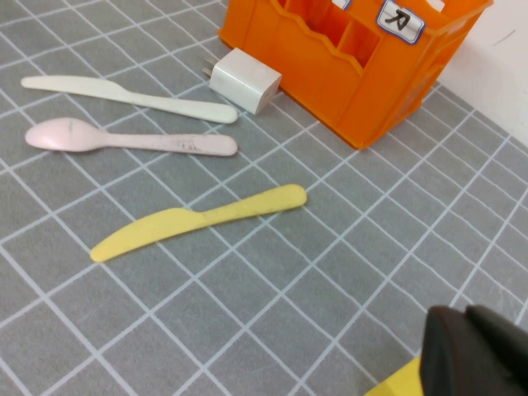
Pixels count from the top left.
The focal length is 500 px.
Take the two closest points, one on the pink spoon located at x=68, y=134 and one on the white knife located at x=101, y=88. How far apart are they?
2.5 centimetres
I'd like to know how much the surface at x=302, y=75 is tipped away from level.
89 deg
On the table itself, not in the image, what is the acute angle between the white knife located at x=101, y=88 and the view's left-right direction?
3 deg
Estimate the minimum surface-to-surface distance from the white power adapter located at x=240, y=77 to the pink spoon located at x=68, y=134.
4.8 centimetres
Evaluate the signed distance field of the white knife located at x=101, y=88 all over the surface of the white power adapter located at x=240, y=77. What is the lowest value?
1.1 centimetres
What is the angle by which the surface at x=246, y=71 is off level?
4 deg
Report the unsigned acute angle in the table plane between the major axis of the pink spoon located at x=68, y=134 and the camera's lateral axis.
11 deg
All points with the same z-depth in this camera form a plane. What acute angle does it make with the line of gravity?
47 deg
